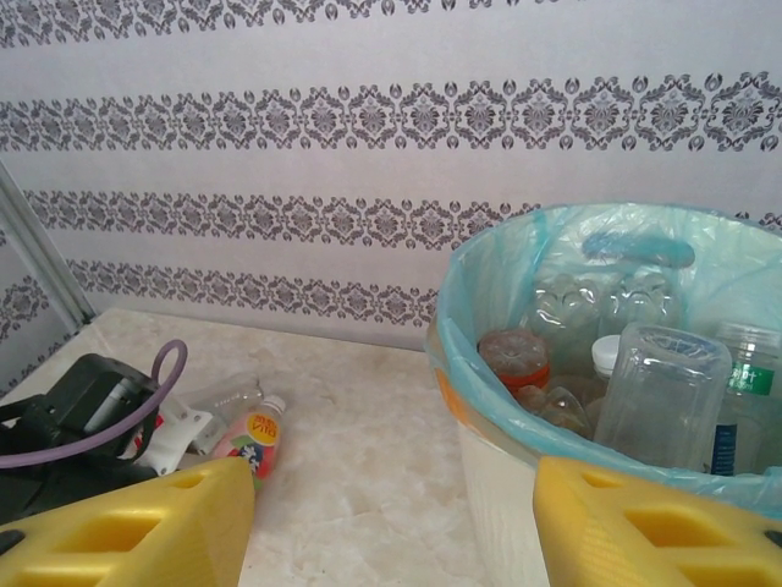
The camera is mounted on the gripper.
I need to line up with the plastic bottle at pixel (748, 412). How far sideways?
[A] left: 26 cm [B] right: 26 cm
[B] right: 26 cm
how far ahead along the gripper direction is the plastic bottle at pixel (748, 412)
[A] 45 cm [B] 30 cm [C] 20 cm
[C] 20 cm
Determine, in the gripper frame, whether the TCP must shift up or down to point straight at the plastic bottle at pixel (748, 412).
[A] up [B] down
[B] down
